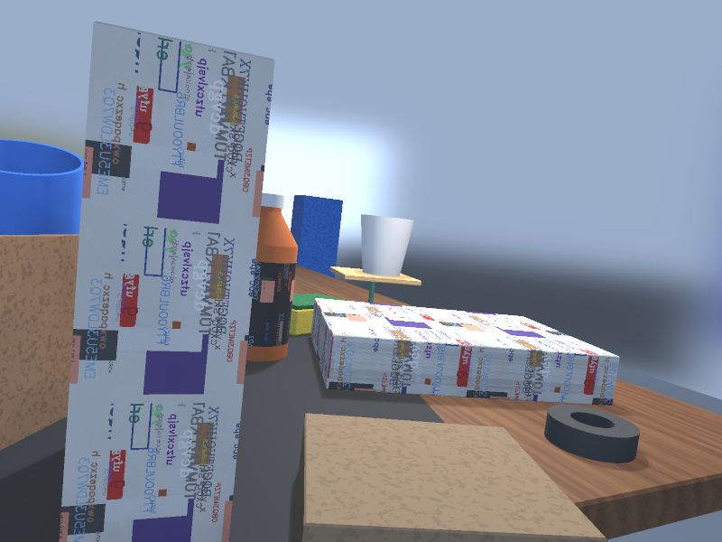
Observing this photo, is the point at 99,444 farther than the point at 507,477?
No

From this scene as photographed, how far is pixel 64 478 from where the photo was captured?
7.63 inches

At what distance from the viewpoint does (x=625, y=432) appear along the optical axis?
0.39 metres

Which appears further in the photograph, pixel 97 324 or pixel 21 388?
pixel 21 388

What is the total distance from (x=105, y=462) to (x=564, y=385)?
0.42m

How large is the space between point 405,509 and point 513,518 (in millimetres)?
45

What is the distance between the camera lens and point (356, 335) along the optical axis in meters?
0.47

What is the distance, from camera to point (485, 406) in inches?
18.49

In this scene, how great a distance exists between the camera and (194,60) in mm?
191

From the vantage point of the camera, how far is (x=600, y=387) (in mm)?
511

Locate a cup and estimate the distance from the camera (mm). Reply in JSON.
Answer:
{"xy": [384, 244], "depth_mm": 820}

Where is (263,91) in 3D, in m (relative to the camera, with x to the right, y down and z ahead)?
(-0.037, -0.068, 0.200)

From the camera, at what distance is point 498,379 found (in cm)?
49.3

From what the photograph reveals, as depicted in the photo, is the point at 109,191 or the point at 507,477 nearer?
the point at 109,191

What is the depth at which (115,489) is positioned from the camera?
0.20 m

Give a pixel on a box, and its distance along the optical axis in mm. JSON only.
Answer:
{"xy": [426, 485], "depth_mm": 239}

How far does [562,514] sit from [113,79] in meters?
0.25

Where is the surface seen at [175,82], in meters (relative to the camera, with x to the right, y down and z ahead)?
(-0.067, -0.067, 0.190)

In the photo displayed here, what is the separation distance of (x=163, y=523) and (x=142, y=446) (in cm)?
3.3
